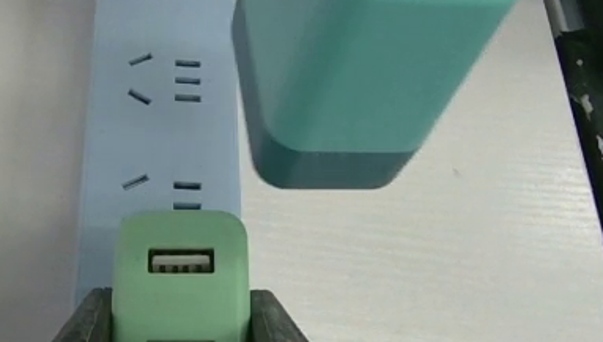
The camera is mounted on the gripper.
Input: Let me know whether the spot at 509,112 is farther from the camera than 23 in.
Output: no
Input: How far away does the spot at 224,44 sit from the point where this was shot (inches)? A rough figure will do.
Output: The spot at 224,44 sits about 8 in away.
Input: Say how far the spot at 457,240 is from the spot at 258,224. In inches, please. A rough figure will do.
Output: roughly 3 in
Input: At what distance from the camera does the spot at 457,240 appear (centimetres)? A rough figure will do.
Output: About 24 cm from the camera.
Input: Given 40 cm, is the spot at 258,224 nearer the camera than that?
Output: yes
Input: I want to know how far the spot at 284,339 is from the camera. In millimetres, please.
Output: The spot at 284,339 sits about 109 mm away.
